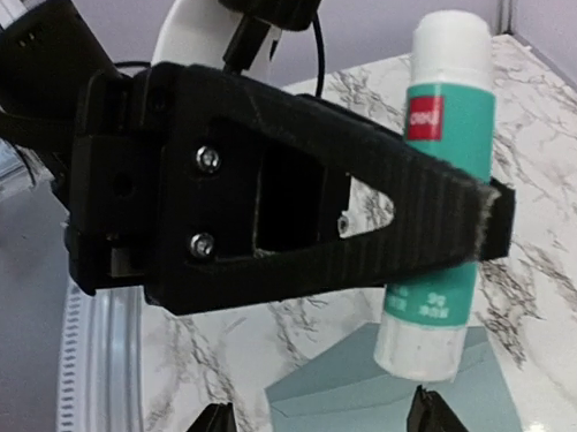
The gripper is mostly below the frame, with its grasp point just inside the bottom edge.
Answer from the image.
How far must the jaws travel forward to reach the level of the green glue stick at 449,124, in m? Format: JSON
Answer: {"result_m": 0.011}
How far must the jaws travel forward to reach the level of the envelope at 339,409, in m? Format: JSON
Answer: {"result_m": 0.164}
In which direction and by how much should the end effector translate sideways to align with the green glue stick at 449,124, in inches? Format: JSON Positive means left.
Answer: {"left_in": -1.0}
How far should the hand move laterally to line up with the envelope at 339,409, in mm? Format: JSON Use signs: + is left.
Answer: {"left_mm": -28}
